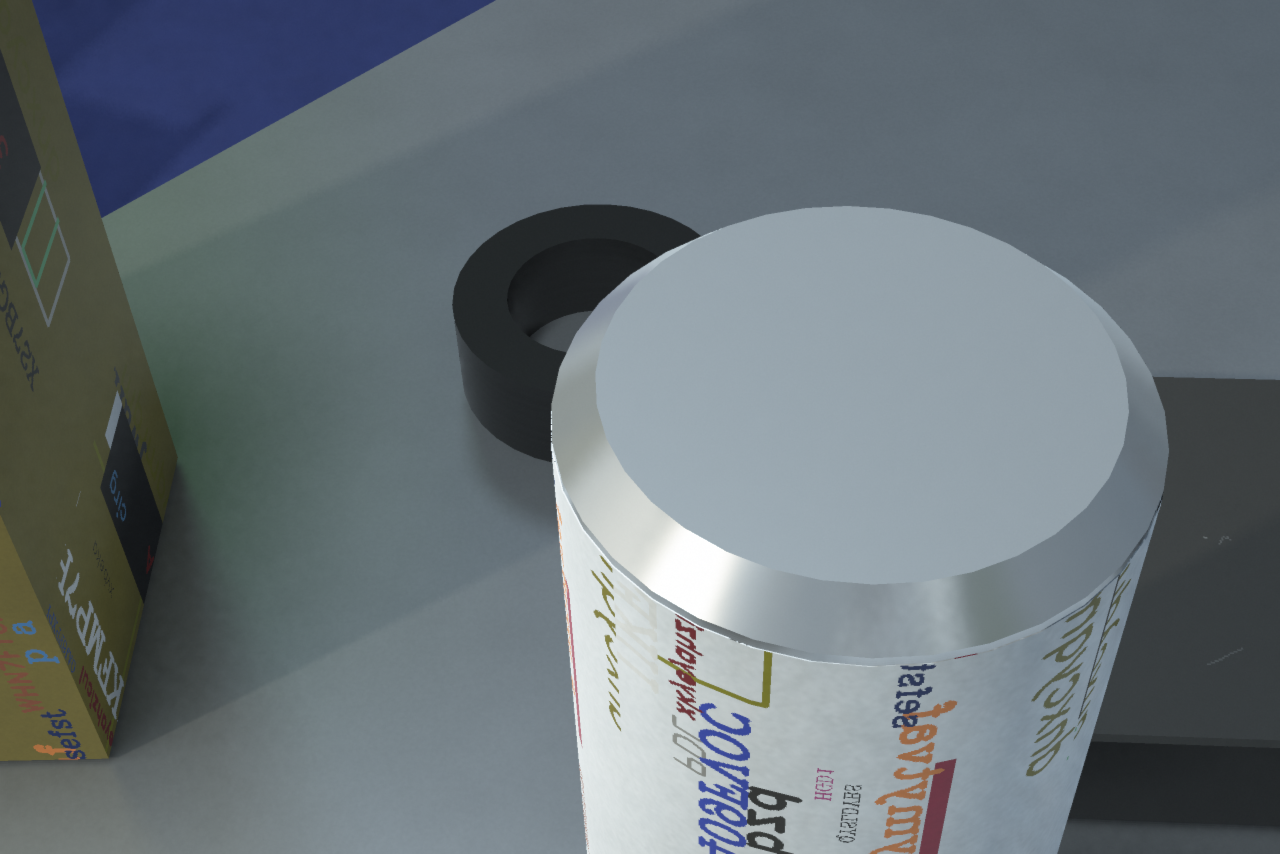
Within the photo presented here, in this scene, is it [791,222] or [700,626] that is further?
[791,222]

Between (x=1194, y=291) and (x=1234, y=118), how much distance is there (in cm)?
6.0

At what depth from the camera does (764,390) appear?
0.15m

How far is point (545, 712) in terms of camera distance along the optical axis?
0.29 meters

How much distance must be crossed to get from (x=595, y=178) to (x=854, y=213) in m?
0.22

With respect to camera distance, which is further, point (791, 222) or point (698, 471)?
point (791, 222)

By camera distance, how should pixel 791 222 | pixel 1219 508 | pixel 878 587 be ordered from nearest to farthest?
pixel 878 587 → pixel 791 222 → pixel 1219 508

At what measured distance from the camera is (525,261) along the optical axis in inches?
13.15

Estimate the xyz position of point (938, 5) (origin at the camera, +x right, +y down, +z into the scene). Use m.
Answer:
(0.072, -0.102, 0.423)

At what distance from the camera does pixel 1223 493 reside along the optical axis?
285 millimetres

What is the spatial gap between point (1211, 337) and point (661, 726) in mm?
224

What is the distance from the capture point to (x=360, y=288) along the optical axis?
0.36 m

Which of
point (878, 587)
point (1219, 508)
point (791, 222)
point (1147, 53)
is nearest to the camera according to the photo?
point (878, 587)

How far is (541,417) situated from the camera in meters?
0.32

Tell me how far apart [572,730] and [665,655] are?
144 millimetres

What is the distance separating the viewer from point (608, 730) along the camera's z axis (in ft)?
0.54

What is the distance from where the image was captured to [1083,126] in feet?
1.28

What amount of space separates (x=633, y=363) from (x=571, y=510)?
0.56 inches

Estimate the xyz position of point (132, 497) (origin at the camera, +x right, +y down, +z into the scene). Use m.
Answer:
(-0.086, 0.012, 0.297)

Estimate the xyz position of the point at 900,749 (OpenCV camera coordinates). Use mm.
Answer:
(21, 26, 143)

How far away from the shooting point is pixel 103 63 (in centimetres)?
169.4

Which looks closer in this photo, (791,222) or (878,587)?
(878,587)

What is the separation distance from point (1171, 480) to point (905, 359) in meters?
0.15
